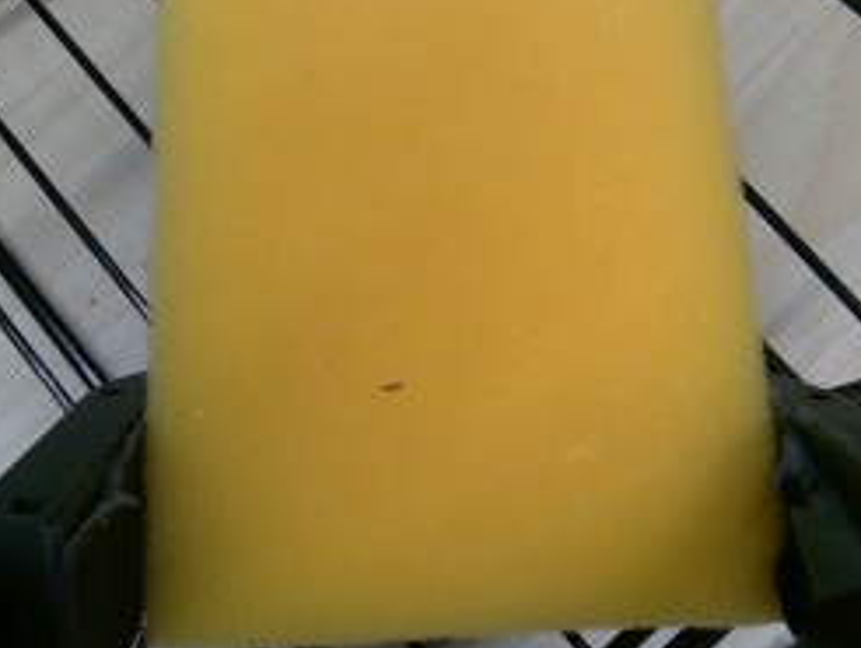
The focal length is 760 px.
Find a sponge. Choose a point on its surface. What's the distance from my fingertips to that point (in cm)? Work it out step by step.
Where the fingertips would meet: at (450, 429), depth ~ 11.4 cm
Sponge: at (460, 422), depth ~ 7.8 cm
Ahead = object depth - fingertip depth = 7.8 - 11.4 = -3.6 cm
Right of the fingertips ~ -0.2 cm
Down from the fingertips ~ -0.3 cm
Straight-line distance = sqrt(ahead**2 + right**2 + down**2) = sqrt((-3.6)**2 + (-0.2)**2 + (-0.3)**2) = 3.6 cm
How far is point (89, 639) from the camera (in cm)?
6.9
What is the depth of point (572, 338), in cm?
7.9
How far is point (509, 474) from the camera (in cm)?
7.7
